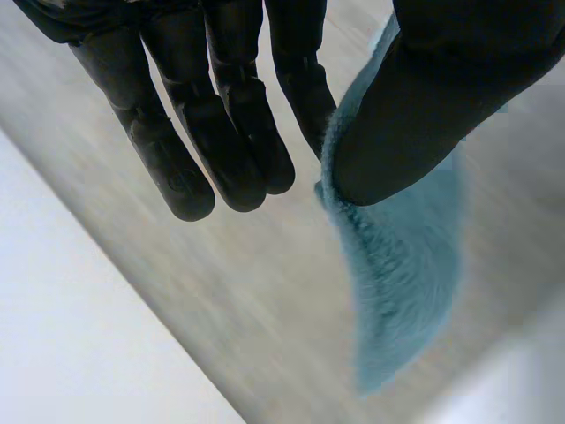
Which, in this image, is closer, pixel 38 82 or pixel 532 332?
pixel 532 332

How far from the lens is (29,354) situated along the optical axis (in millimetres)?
544

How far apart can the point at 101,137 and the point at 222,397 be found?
50.2cm

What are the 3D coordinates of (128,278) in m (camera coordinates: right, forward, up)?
(-0.270, 0.601, -0.111)

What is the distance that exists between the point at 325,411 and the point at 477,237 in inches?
14.37

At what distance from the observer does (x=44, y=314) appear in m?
0.553

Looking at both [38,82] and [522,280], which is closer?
[522,280]

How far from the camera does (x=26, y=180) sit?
1.981ft

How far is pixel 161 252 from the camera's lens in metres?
0.601

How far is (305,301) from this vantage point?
22.24 inches

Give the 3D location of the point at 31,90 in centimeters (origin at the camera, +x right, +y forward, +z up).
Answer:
(-48.0, 65.4, 23.7)

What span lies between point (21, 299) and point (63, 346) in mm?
105

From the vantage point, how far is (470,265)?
0.538 meters

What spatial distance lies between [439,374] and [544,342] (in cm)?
16.0

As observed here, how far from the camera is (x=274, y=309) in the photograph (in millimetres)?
570

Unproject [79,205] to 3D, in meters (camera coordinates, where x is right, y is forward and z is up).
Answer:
(-0.371, 0.625, 0.017)

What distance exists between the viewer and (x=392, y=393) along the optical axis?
53.7cm

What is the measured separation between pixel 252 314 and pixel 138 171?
1.053ft

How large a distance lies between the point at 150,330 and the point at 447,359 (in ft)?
1.548

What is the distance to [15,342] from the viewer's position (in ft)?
1.794
